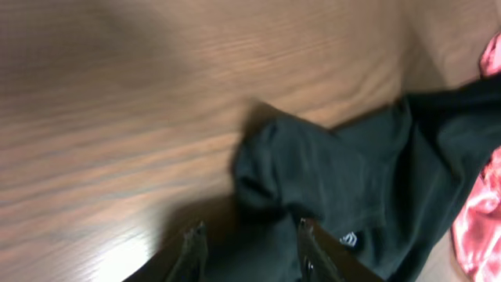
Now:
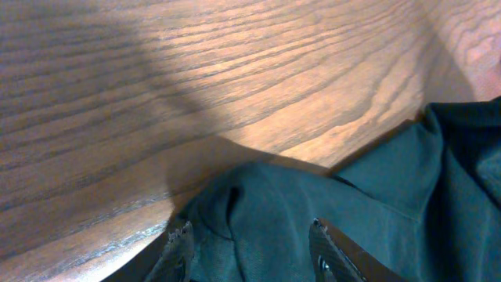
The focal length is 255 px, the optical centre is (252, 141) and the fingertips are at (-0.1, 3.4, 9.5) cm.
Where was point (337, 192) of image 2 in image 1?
[333, 144]
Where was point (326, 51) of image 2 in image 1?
[330, 50]
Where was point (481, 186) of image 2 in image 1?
[437, 153]
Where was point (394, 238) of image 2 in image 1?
[368, 178]
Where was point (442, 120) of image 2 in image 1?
[413, 105]
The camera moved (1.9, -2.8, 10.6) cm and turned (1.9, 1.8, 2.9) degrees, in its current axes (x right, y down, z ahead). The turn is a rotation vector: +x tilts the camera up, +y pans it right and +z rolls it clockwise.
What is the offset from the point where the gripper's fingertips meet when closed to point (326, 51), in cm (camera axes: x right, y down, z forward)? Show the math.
Same point in image 1: (330, 50)
Lens distortion: small, but the point shifts too little to triangulate reliably
Depth ≈ 20.5 cm
Right of the camera = (x − centre x) × depth / focal length = (326 − 252) × 20.5 / 255 = 5.9 cm
Down from the camera = (y − centre y) × depth / focal length = (51 − 141) × 20.5 / 255 = -7.2 cm
Offset = (right, down, depth) − fingertips = (5.9, -7.2, 20.5) − (-0.1, 3.4, 9.5) = (6.0, -10.6, 11.0) cm
If I closed now, would that point be between the fingertips? no
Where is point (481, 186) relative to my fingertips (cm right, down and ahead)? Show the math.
Same point in image 1: (437, 153)
Lens distortion: small
Corrected for the turn = (437, 153) rotated by (-1.9, -1.8, -2.9) degrees = (426, 152)
Disparity in x = 426 − 481 = -55 px
Pixels from centre = 426 − 252 = 174 px
Depth = (focal length × move right − pixels from centre × move ahead) / disparity = (255 × 1.9 − 174 × 10.6) / (-55) = (484.5 − 1844.4) / (-55) = -1359.9 / (-55) = 24.7 cm
Right of the camera ≈ 22.5 cm
Down from the camera ≈ 4.4 cm
Offset = (right, down, depth) − fingertips = (22.5, 4.4, 24.7) − (-0.1, 3.4, 9.5) = (22.6, 1.0, 15.2) cm
If I closed now, would that point be between the fingertips? no
